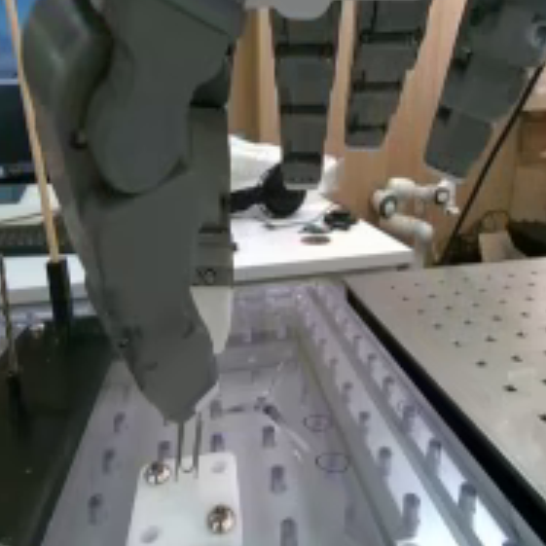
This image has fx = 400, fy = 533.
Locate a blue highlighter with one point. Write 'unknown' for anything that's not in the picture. unknown
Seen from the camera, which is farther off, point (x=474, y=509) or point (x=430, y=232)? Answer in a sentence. The farther one is point (x=430, y=232).
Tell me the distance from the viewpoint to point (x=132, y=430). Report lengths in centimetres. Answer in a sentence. The depth is 19.6 cm.
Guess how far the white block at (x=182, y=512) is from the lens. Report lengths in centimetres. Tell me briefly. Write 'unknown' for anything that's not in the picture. Around 14.3 cm.
